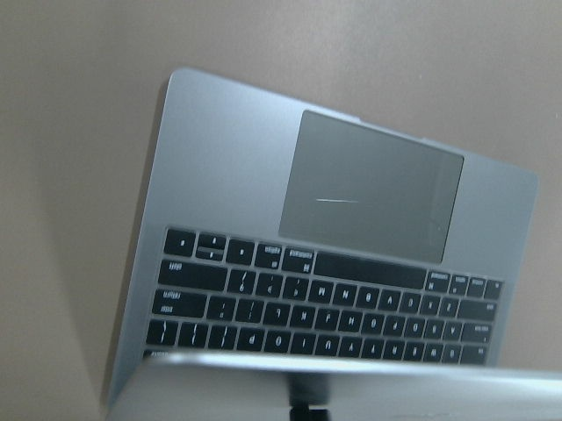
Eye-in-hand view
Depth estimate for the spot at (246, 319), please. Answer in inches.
10.5 inches
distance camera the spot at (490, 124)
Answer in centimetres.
32.7 centimetres
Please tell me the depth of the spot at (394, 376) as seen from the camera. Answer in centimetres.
12.9 centimetres
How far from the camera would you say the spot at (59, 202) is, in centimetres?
23.1 centimetres
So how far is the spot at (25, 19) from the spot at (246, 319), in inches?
8.4 inches
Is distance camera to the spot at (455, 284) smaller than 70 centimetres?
yes
